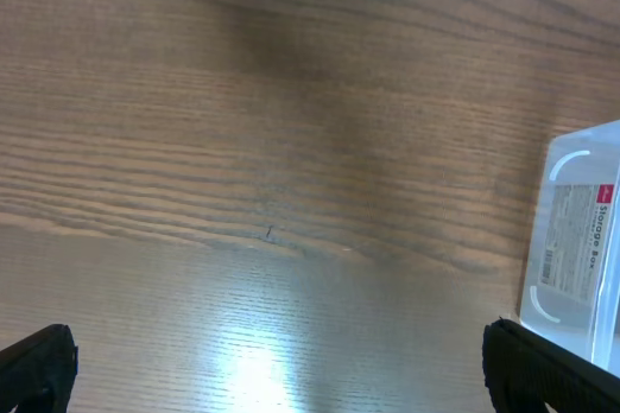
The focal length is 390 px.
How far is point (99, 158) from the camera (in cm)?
31.3
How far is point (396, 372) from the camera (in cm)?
32.8
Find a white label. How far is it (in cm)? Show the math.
Location: (581, 207)
Edge pixels: (566, 294), (586, 186)
Span in the image = √((586 - 566)² + (294 - 186)²) = 110 px
True span ≈ 7.4 cm
Distance from the camera = focal length × true span / span in the image = 390 × 7.4 / 110 = 26.2 cm
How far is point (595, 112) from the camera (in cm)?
31.8
